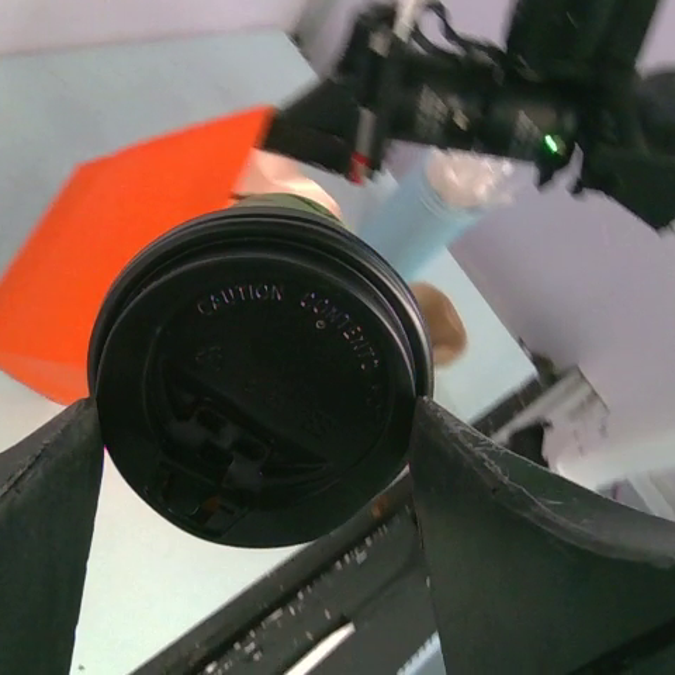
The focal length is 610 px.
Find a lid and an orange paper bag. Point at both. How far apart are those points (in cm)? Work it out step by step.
Lid: at (259, 357), depth ≈ 13.9 cm
Orange paper bag: at (135, 193), depth ≈ 51.6 cm
Difference across the image ≈ 16.9 cm
Depth difference = 51.6 − 13.9 = 37.7 cm
Total distance = √(difference across the image² + depth difference²) = √(16.9² + 37.7²) = 41.3 cm
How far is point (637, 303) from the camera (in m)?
0.815
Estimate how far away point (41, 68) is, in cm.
77.9
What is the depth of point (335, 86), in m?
0.378
